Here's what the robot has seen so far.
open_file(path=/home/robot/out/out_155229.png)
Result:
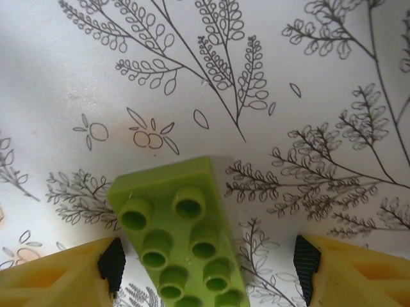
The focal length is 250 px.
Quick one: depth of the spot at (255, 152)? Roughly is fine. Roughly 8cm.
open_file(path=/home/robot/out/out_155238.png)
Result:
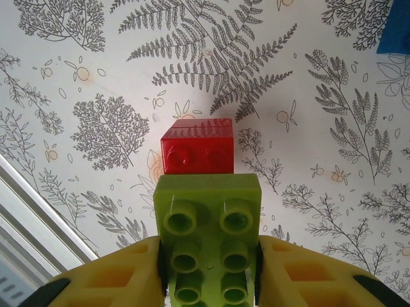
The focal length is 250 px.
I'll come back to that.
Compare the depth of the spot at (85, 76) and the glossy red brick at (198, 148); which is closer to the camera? The glossy red brick at (198, 148).
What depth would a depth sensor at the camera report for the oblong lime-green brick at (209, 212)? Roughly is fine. Roughly 8cm.
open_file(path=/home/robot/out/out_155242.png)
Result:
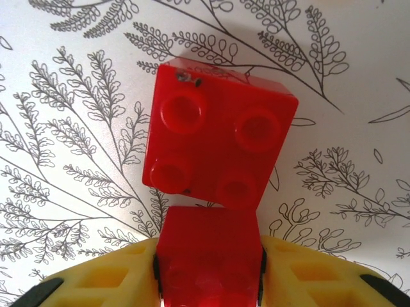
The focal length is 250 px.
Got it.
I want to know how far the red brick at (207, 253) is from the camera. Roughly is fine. Roughly 8cm.
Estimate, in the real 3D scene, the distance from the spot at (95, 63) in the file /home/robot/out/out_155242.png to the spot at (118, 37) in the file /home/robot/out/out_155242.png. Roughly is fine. Roughly 1cm.
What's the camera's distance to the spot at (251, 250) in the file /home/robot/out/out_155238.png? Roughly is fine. Roughly 8cm.
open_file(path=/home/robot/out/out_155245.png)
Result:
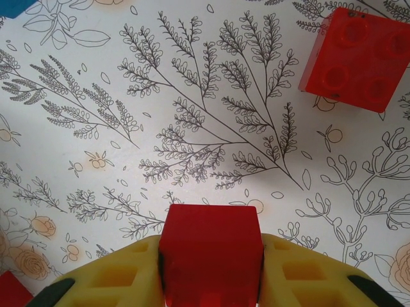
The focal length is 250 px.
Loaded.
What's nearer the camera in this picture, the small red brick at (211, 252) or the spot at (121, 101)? The small red brick at (211, 252).
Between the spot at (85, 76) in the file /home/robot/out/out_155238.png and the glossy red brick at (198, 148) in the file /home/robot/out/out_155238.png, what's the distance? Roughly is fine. Roughly 12cm.
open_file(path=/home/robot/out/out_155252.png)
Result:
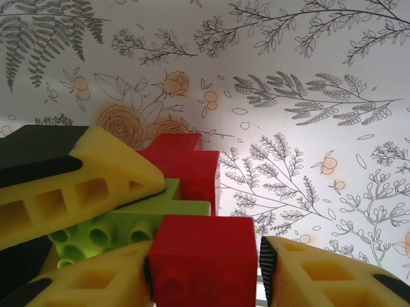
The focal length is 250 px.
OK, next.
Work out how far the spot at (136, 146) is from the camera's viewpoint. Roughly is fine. Roughly 20cm.
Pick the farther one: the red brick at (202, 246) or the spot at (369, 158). The spot at (369, 158).
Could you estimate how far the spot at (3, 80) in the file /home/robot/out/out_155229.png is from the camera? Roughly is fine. Roughly 7cm.
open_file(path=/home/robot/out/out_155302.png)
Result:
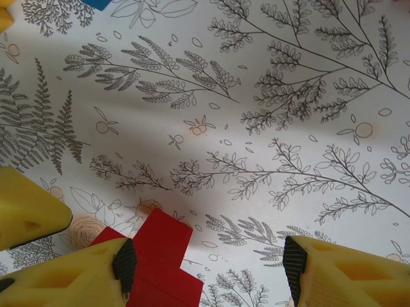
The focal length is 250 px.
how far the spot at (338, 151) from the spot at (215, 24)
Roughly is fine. Roughly 10cm.
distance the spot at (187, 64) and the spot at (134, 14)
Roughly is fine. Roughly 4cm.
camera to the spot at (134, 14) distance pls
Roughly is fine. Roughly 14cm.
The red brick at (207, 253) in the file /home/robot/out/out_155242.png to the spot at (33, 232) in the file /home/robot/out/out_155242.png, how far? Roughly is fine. Roughly 8cm.
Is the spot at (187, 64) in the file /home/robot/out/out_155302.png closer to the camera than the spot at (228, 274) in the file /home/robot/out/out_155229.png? No.
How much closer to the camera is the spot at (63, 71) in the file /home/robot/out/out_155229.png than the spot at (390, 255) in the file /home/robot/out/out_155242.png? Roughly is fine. 3cm.
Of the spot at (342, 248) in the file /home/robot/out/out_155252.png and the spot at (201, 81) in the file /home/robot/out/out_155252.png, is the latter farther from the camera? No.
